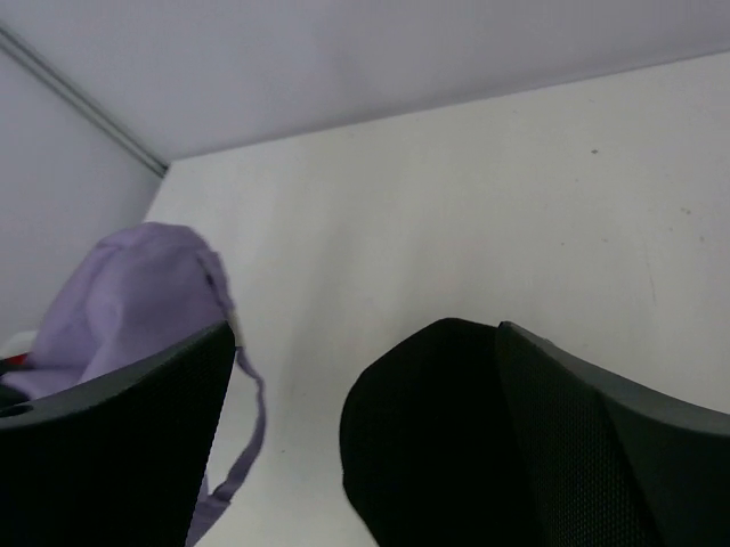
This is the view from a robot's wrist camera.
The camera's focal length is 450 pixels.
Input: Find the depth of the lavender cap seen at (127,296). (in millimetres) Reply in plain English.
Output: Along the camera's viewing axis, the lavender cap seen at (127,296) is 211mm out.
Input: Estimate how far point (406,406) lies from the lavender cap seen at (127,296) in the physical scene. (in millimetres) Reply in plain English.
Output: Taking depth into account, the lavender cap seen at (127,296) and point (406,406) are 165mm apart.
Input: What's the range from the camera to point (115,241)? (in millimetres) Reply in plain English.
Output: The depth at point (115,241) is 238mm.
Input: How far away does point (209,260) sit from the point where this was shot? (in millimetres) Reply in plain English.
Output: Point (209,260) appears at a camera distance of 243mm.
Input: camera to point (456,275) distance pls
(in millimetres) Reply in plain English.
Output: Relative to the camera, point (456,275) sits at a depth of 551mm.
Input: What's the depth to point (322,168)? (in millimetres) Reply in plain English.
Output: The distance from the camera to point (322,168) is 754mm.
